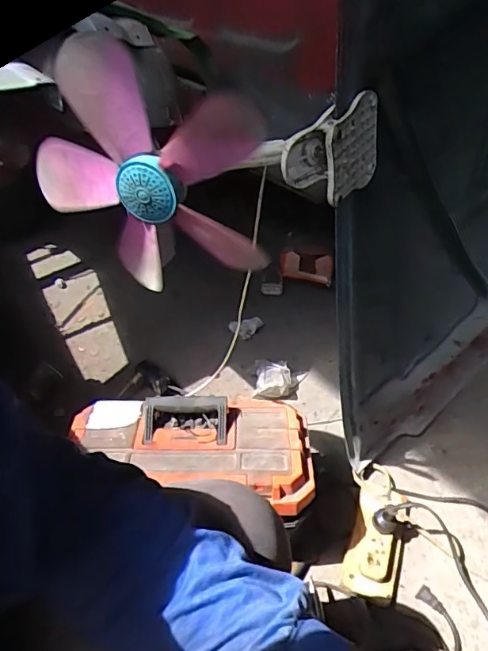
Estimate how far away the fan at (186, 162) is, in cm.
55.6
